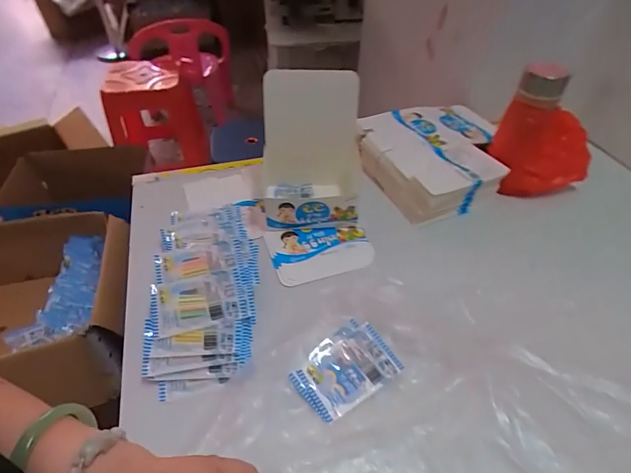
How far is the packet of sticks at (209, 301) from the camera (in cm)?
45.0
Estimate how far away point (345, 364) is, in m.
0.419
